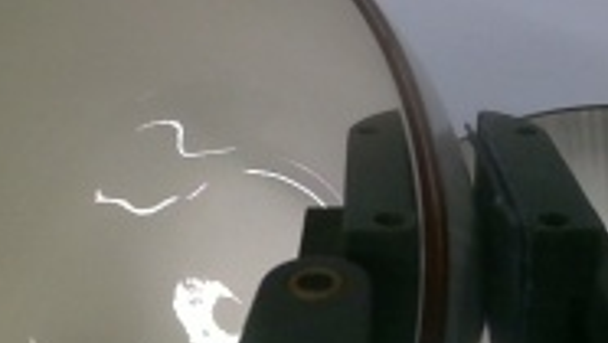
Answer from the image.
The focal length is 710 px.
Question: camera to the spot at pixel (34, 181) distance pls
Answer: The camera is 15.8 cm from the spot at pixel (34, 181).

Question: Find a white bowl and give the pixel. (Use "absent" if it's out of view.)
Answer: (80, 227)

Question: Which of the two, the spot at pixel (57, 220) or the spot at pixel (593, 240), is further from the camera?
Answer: The spot at pixel (57, 220) sits farther back.

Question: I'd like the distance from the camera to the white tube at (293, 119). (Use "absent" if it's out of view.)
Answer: absent

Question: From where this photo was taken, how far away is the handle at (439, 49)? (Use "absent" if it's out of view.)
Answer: absent

